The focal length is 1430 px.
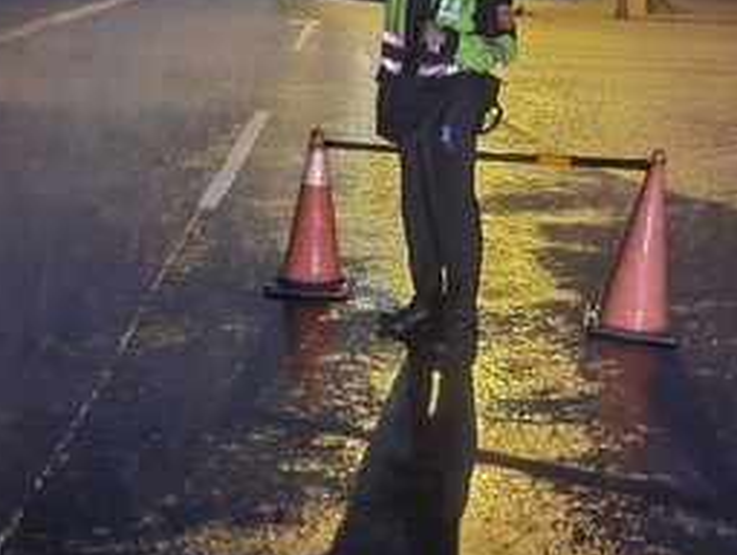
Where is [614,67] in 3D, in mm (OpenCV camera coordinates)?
(3159, -2694, 18159)

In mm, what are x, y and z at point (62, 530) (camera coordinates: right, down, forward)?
(-929, 766, 4392)

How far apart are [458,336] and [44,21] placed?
57.3ft

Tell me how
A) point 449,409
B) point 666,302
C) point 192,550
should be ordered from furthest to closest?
point 666,302 > point 449,409 > point 192,550

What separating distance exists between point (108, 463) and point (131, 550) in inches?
27.3

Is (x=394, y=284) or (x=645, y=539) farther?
(x=394, y=284)

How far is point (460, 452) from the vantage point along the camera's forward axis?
5.09 metres

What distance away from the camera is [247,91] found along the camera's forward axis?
1473 centimetres

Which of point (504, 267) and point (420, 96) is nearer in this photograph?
point (420, 96)

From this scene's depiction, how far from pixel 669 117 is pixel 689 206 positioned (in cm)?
437

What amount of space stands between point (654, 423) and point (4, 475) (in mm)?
2388

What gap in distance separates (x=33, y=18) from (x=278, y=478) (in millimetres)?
19274

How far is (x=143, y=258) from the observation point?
769 cm

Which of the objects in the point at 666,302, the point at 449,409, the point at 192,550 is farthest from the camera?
the point at 666,302

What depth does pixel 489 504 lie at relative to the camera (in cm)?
464

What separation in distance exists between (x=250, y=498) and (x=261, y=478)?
0.59ft

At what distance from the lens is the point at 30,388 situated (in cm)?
564

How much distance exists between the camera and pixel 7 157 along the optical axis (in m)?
10.5

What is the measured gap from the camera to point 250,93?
47.6 ft

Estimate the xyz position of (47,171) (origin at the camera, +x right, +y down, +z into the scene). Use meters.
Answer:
(-2.23, -0.74, 9.98)

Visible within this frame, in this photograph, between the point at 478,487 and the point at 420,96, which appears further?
the point at 420,96

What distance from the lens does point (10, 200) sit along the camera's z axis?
29.5 ft

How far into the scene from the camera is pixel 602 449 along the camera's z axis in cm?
515
